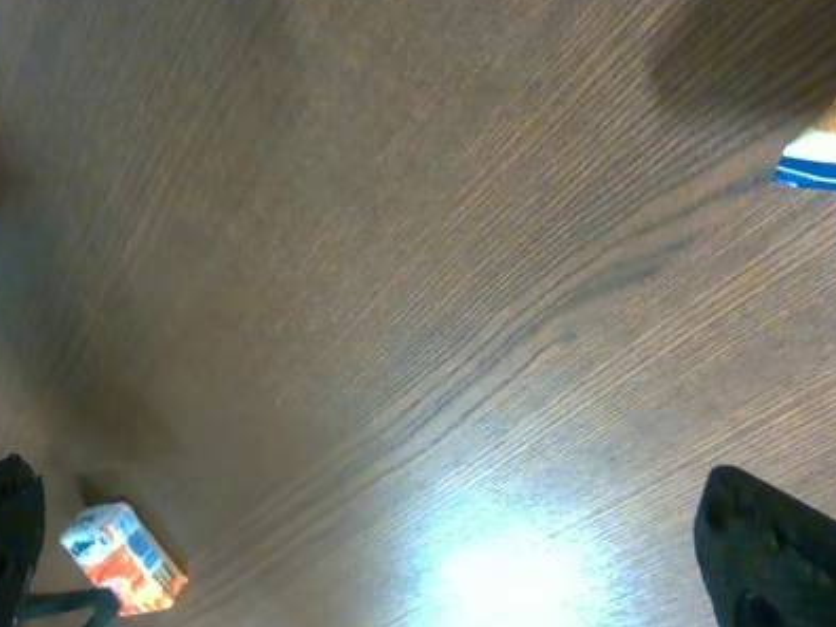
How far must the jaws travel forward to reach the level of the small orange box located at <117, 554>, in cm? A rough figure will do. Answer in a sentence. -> The axial distance from the jaws to the small orange box located at <117, 554> is 24 centimeters.
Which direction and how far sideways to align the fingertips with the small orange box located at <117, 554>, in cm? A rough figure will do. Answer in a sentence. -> To be in line with the small orange box located at <117, 554>, the fingertips should slide 16 centimeters left.
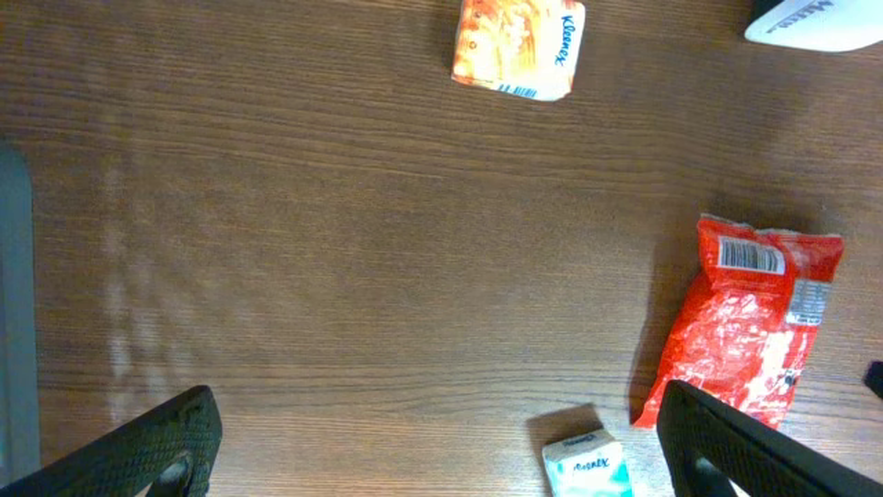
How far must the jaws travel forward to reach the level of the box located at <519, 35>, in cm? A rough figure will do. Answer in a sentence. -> The axial distance from the jaws to the box located at <519, 35> is 23 centimeters.
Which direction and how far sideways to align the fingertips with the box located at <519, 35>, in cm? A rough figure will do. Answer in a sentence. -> To be in line with the box located at <519, 35>, the fingertips should slide 5 centimeters right.
